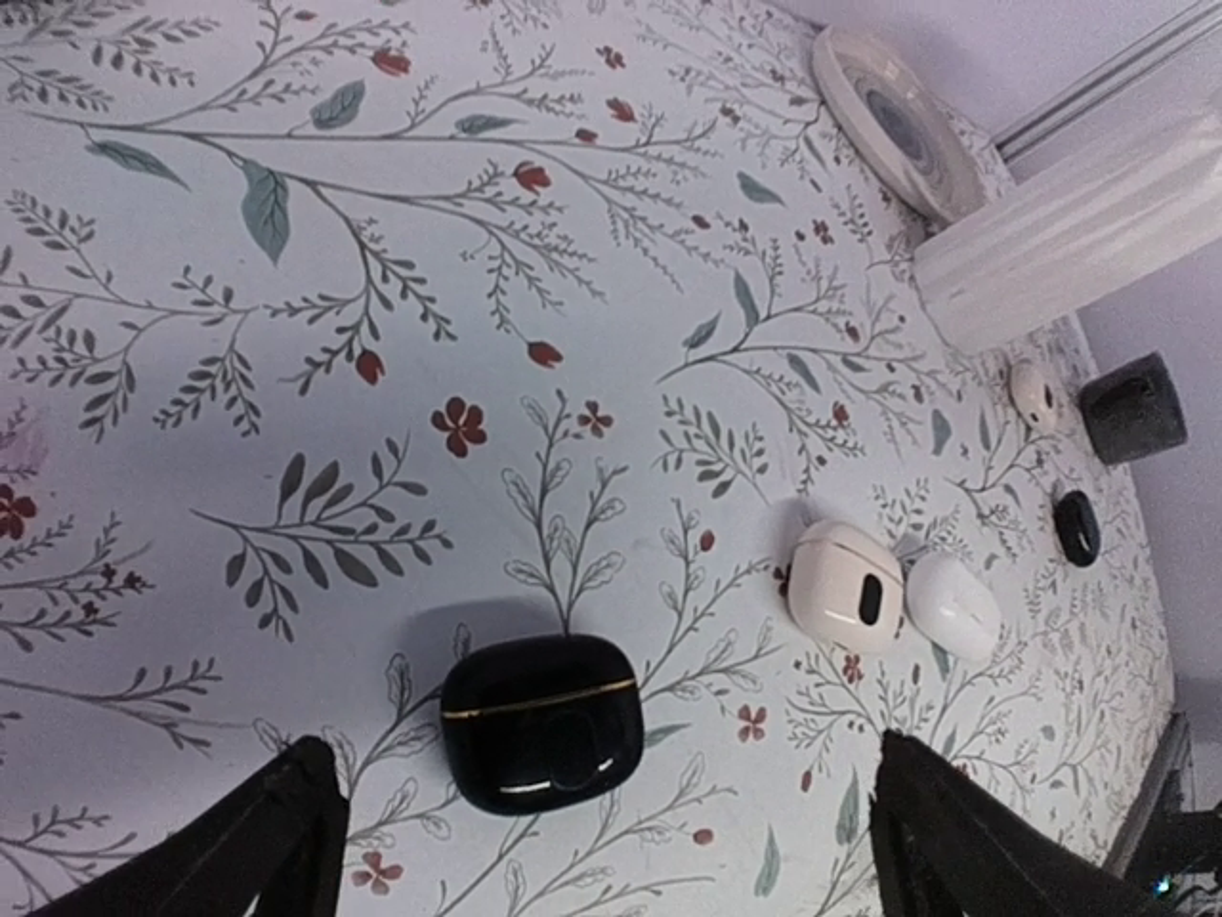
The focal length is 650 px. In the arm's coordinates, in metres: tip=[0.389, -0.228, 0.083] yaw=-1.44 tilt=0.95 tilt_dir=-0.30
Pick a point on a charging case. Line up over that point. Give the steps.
Charging case: at (539, 723)
Going straight down, the gripper lands at: (485, 753)
Error right in the image ≈ 0.013 m
Error up in the image ≈ 0.007 m
Image right, in the arm's axes = (cos(yaw), sin(yaw)) = (cos(-1.44), sin(-1.44)) = (0.130, -0.991)
Image up, in the arm's axes = (-sin(yaw), cos(yaw)) = (0.991, 0.130)
Move = error right × image right + error up × image up = 0.013 × (0.130, -0.991) + 0.007 × (0.991, 0.130) = (0.009, -0.012) m
Target = tip + move = (0.389, -0.228) + (0.009, -0.012) = (0.398, -0.240) m
Distance to move = √(0.009² + (-0.012)²) = 0.015 m
Lined up before the move (within 0.02 m)? 0.015 < 0.02, so yes
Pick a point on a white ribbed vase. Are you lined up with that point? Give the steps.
White ribbed vase: at (1041, 237)
Going straight down, the gripper lands at: (485, 753)
Error right in the image ≈ 0.262 m
Error up in the image ≈ 0.229 m
Image right, in the arm's axes = (cos(yaw), sin(yaw)) = (cos(-1.44), sin(-1.44)) = (0.130, -0.991)
Image up, in the arm's axes = (-sin(yaw), cos(yaw)) = (0.991, 0.130)
Move = error right × image right + error up × image up = 0.262 × (0.130, -0.991) + 0.229 × (0.991, 0.130) = (0.261, -0.230) m
Target = tip + move = (0.389, -0.228) + (0.261, -0.230) = (0.650, -0.458) m
Distance to move = √(0.261² + (-0.230)²) = 0.348 m
Lined up (within 0.02 m)? 0.348 ≥ 0.02, so no
